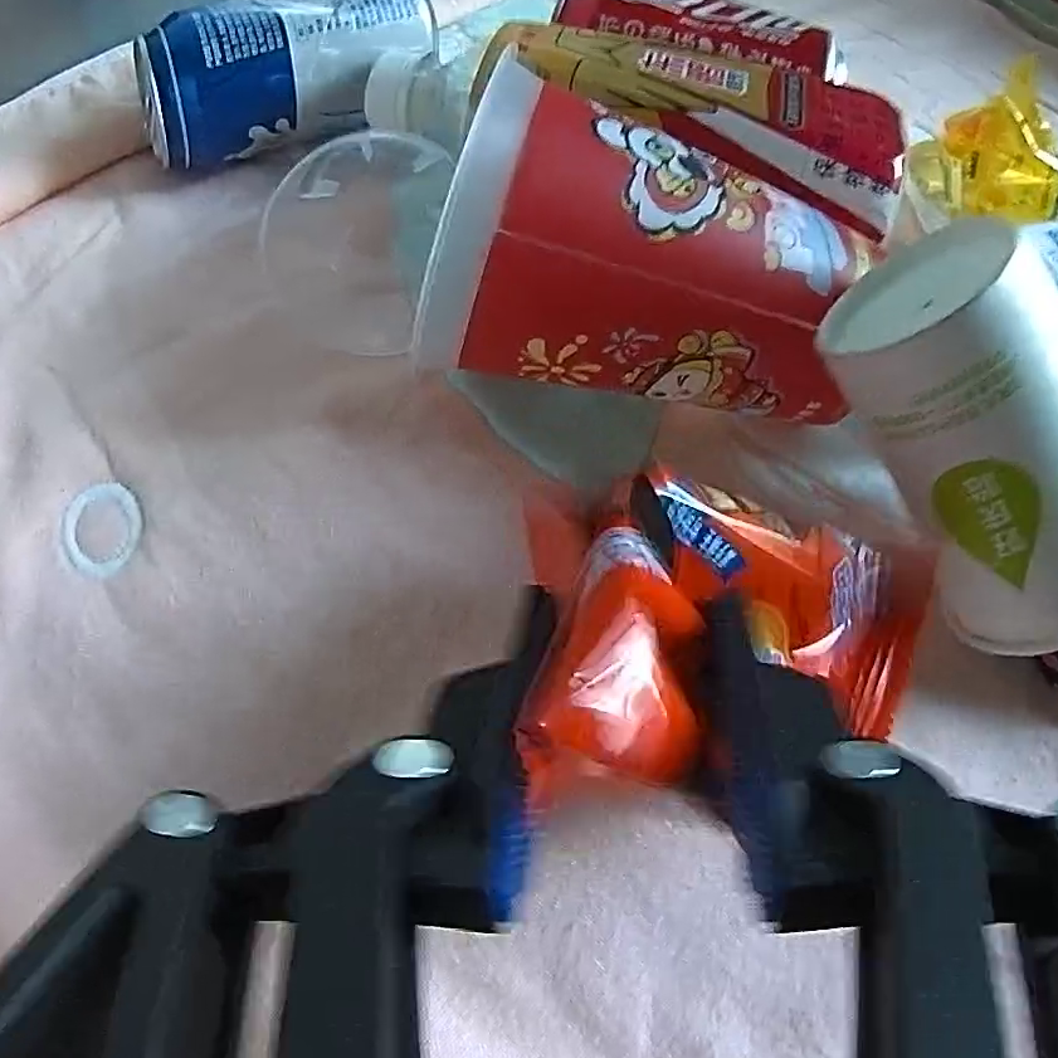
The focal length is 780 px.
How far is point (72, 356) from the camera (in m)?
0.192
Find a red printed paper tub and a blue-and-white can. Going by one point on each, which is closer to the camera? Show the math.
Red printed paper tub: pixel (600, 257), depth ~ 16.7 cm
Blue-and-white can: pixel (250, 74), depth ~ 22.4 cm
Comparison: 16.7 < 22.4
Closer to the camera: red printed paper tub
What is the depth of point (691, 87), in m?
0.223
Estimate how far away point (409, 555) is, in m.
0.179
